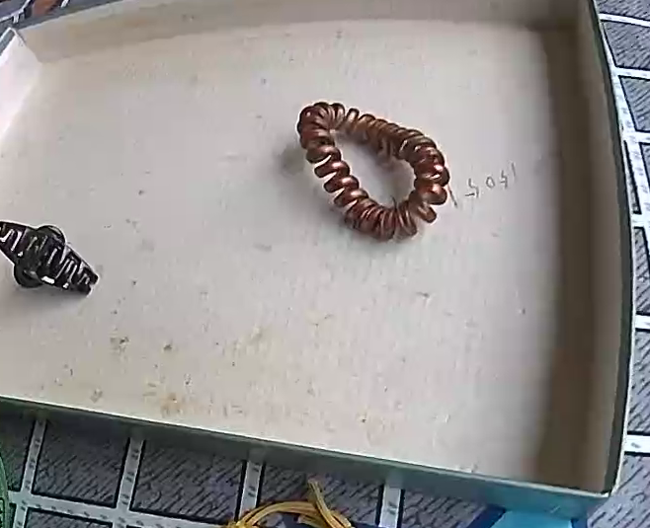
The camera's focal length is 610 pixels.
Which is nearer to the camera, would you say: point (615,185) or point (24,393)? -> point (615,185)
distance camera point (192,78)
(Unit: centimetres) Roughly is fine. -> approx. 27 cm
Out of point (154,241) and point (251,28), which is closer in? -> point (154,241)
Kindly provide the distance between point (251,28) and point (24,393). (Unit: centimetres) Roughly is fine. -> approx. 20 cm
Does point (51,240) lie beyond 46 cm of the camera? Reply YES or NO. -> NO
Now find how far point (154,241) is from point (596,194). (Unit: centimetres) Roughly is fine. -> approx. 16 cm
